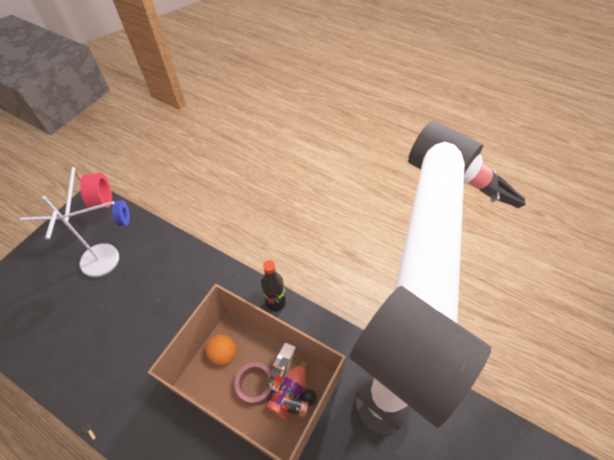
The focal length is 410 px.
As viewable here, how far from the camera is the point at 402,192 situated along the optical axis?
2.351 m

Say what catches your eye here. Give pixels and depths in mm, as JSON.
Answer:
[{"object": "box", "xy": [281, 367], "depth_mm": 977}, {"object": "bottle", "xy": [272, 287], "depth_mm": 1086}]

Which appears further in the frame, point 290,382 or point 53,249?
point 53,249

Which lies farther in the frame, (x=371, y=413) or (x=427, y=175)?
(x=371, y=413)

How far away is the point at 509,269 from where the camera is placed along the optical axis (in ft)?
6.792

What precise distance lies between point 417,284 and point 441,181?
0.275 m

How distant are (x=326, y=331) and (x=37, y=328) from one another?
83.5cm

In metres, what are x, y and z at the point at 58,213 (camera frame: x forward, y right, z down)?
(1.089, -0.657, -0.044)

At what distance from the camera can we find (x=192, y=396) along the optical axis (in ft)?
3.547

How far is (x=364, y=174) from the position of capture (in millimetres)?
2426

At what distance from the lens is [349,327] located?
1.181 meters

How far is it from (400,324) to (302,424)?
0.723 m

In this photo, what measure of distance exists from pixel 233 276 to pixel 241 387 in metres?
0.337

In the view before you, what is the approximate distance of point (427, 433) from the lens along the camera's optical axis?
3.370 feet

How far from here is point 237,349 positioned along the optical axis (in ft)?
3.765

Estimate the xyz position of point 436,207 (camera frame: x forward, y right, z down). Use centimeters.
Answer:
(65.3, 20.4, -3.6)

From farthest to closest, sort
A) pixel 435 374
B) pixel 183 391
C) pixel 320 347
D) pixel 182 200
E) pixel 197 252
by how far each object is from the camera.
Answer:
1. pixel 182 200
2. pixel 197 252
3. pixel 183 391
4. pixel 320 347
5. pixel 435 374

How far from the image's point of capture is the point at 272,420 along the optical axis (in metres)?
1.047
